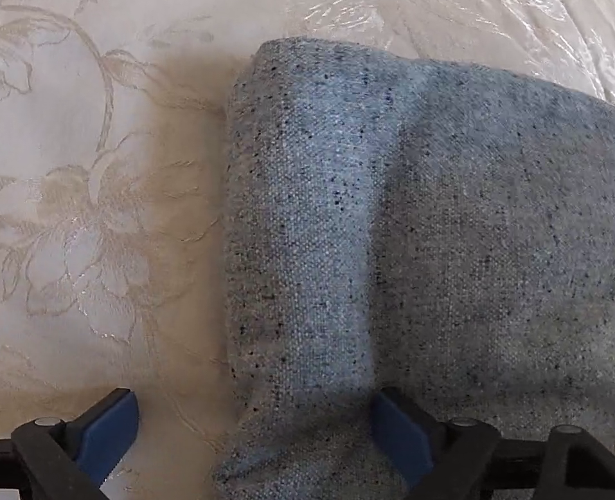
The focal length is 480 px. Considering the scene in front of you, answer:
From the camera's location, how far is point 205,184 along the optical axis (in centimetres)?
15.3

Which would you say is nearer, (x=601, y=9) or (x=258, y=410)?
(x=258, y=410)

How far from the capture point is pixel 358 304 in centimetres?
13.2

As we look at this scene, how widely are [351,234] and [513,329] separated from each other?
5.8cm

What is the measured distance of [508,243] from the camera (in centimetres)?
14.2

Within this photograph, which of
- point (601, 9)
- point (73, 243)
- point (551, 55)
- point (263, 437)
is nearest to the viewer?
point (263, 437)

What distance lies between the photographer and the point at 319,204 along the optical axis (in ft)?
0.444

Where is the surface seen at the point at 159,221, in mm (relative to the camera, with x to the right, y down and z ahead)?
(-46, -9, 145)

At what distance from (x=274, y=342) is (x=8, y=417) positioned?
0.083m

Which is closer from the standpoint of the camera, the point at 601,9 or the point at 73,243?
the point at 73,243

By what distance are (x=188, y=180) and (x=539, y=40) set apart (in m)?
0.219

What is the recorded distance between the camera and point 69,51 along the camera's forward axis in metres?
0.161

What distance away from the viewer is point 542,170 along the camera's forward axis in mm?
153

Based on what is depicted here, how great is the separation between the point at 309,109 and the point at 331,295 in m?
0.056

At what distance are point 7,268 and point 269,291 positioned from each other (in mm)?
82

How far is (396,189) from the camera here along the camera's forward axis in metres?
0.145

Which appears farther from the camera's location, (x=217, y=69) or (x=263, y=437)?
(x=217, y=69)

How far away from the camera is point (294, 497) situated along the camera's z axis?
0.115 metres

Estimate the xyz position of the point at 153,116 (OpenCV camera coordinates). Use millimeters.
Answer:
(-53, -48, 158)

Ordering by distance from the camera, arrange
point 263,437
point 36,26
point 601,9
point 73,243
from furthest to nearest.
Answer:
point 601,9 > point 36,26 > point 73,243 > point 263,437

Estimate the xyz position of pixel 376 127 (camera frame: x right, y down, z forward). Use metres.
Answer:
(0.022, -0.039, 0.147)

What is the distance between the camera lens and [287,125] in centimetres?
13.9

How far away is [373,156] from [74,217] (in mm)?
95
